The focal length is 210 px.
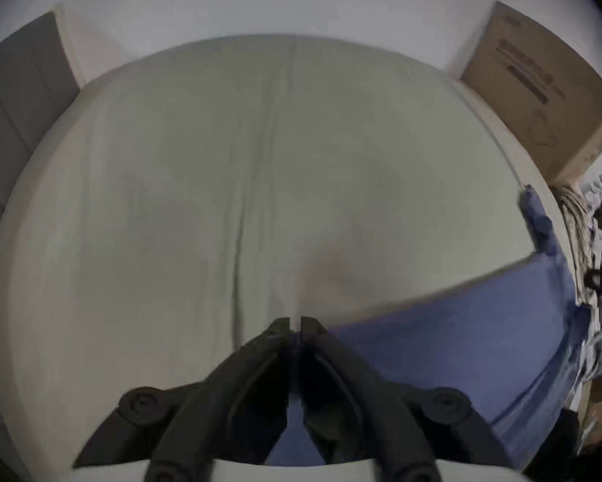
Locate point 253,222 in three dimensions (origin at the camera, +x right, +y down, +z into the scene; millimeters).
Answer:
(-36, -14, 157)

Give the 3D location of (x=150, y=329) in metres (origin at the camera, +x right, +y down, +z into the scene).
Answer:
(-0.105, 0.065, 0.115)

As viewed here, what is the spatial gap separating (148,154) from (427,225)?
0.298 metres

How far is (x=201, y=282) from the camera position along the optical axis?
0.134 metres

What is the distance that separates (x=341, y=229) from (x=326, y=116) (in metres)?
0.154

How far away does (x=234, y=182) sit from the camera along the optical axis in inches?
6.65

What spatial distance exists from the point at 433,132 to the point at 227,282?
1.140 ft

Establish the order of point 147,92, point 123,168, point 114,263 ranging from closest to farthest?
1. point 114,263
2. point 123,168
3. point 147,92

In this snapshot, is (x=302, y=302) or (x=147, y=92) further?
(x=147, y=92)

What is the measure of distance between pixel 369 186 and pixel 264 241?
0.364ft

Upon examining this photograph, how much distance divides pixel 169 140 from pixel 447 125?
0.437 metres

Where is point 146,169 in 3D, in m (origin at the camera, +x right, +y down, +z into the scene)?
(-0.156, -0.071, 0.164)

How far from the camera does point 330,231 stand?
0.163 metres

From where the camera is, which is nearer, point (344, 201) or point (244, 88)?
point (344, 201)

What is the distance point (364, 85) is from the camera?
0.285m

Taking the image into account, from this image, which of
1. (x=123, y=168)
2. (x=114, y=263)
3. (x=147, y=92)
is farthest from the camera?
(x=147, y=92)

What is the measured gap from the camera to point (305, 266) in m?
0.149

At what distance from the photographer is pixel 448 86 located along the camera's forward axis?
430mm

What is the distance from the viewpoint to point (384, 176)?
19.6 cm

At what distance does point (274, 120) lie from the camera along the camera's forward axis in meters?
0.209

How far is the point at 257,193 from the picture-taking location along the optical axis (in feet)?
0.550

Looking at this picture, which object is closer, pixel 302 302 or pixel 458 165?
pixel 302 302

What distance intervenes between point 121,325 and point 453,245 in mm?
301
